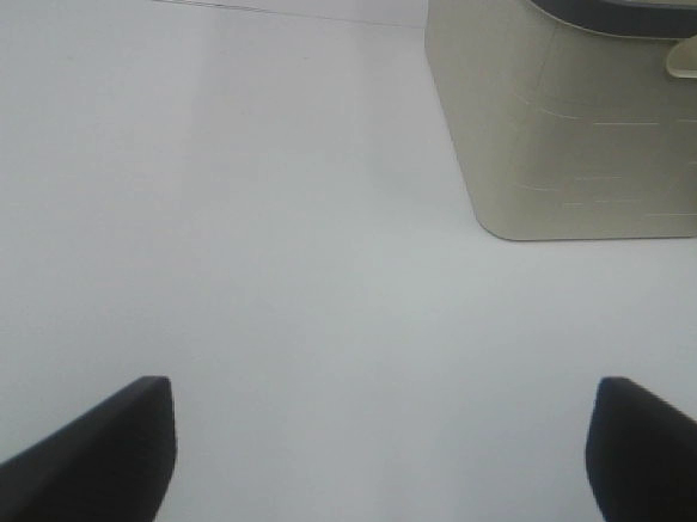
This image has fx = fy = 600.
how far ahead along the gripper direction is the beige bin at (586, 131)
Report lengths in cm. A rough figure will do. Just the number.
29
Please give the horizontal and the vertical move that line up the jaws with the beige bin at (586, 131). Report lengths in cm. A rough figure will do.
right 14 and up 2
